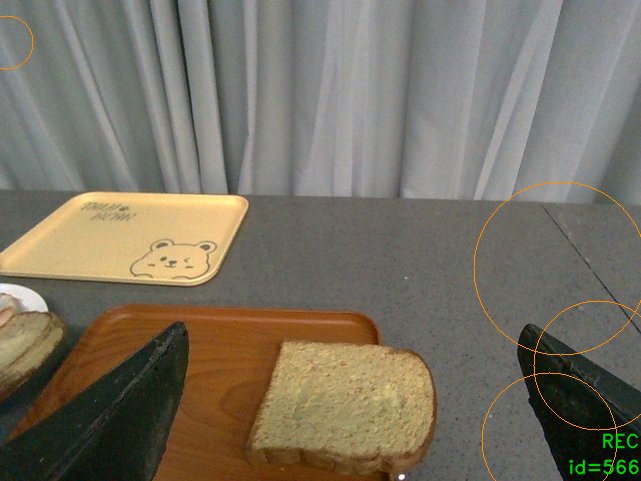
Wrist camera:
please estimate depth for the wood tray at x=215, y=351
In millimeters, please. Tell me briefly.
Somewhere near 409 millimeters.
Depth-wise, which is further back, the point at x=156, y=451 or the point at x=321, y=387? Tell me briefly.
The point at x=321, y=387.
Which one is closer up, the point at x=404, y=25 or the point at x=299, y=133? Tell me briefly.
Looks like the point at x=404, y=25.
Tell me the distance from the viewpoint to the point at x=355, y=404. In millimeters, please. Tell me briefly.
Maybe 327 millimeters.
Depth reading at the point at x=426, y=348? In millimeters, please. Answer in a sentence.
The depth is 412 millimeters.
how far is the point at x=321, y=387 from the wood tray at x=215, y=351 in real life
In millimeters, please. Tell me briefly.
About 126 millimeters, straight-line.
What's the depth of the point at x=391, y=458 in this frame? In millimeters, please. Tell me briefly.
Close to 288 millimeters.
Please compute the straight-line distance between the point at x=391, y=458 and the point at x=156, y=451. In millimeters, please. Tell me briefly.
~247 millimeters
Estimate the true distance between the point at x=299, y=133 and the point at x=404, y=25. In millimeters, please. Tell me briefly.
About 211 millimeters apart.
